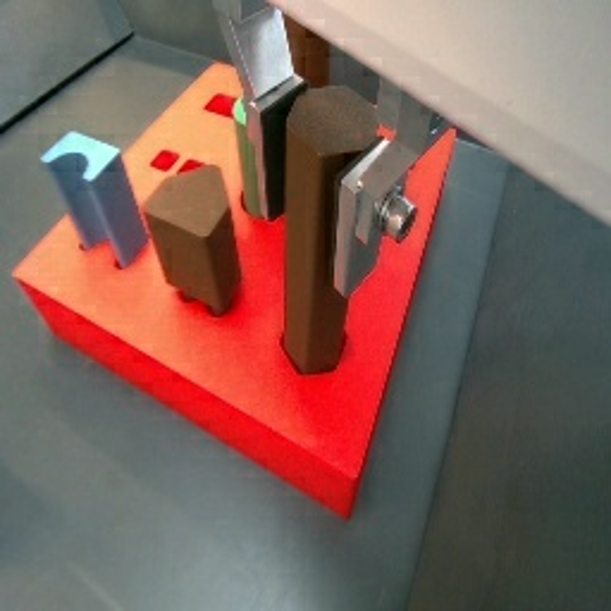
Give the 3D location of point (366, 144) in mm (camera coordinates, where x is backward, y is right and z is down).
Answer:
(-122, 22, -40)

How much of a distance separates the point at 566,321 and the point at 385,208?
15.1 centimetres

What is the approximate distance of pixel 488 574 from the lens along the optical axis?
6.24 inches

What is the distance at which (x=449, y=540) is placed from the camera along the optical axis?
180mm

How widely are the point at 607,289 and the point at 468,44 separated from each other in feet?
0.613

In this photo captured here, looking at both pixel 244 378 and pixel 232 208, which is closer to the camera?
pixel 244 378

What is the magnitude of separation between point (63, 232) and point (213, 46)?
305mm

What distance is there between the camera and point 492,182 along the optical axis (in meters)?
0.335

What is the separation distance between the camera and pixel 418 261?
0.739 feet

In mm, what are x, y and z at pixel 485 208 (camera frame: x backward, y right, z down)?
(-318, 161, -62)

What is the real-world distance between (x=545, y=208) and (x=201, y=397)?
0.840 feet

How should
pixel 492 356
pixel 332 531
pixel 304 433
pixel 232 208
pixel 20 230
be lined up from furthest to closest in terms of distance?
pixel 20 230 > pixel 232 208 > pixel 492 356 > pixel 332 531 > pixel 304 433

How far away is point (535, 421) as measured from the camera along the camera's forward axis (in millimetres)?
181

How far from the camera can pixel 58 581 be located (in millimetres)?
192

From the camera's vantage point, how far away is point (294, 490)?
21.1 centimetres

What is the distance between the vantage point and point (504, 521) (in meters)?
0.165

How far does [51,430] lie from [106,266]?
0.086 m

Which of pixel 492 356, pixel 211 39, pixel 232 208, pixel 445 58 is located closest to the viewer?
pixel 445 58

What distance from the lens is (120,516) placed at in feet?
0.679

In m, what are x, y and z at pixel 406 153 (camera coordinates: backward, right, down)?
(-0.111, 0.032, -0.034)

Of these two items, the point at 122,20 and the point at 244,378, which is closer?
the point at 244,378

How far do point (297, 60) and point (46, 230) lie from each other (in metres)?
0.242

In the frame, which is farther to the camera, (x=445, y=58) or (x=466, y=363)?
(x=466, y=363)
